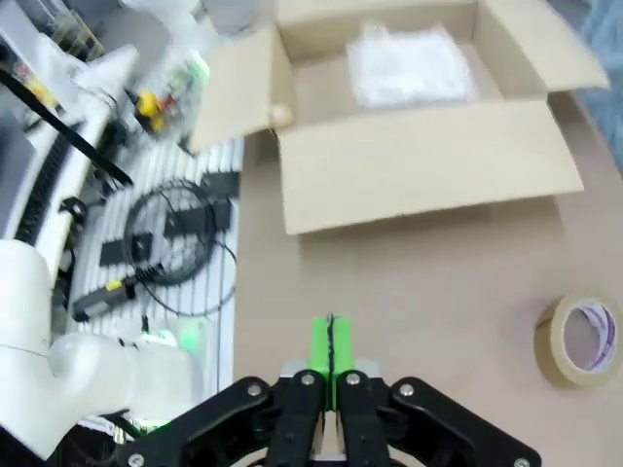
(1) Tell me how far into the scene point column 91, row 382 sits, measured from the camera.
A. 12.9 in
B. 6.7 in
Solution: A
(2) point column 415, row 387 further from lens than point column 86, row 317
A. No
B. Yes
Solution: A
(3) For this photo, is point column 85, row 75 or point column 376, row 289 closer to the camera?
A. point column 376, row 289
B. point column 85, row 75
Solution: A
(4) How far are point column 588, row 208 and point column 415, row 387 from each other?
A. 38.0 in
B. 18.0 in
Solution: B
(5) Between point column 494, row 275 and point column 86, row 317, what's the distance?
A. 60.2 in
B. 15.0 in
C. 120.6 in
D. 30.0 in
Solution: D
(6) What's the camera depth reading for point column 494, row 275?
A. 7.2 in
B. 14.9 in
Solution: B
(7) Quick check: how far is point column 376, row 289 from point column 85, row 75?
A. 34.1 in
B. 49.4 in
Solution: B
